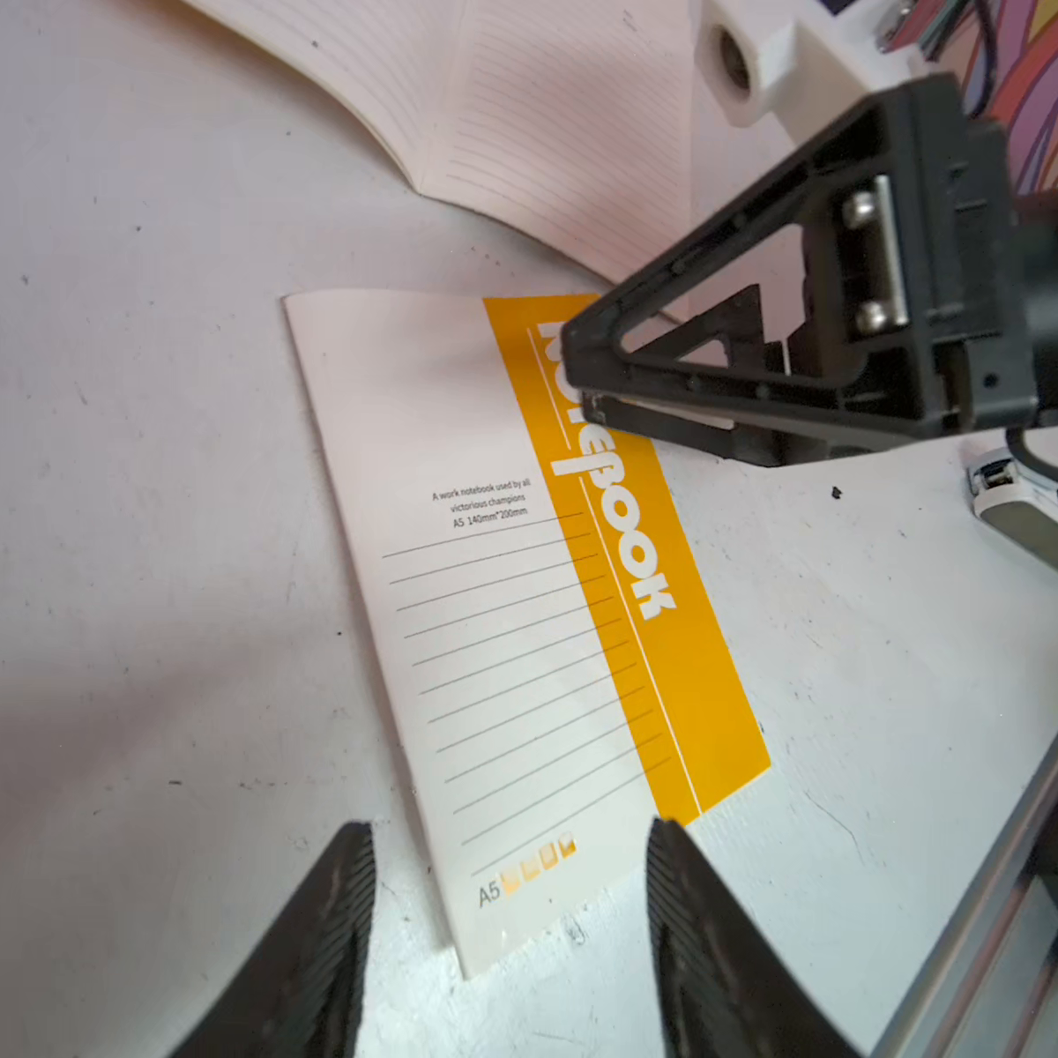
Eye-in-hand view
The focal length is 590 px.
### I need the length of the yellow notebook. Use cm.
20.4

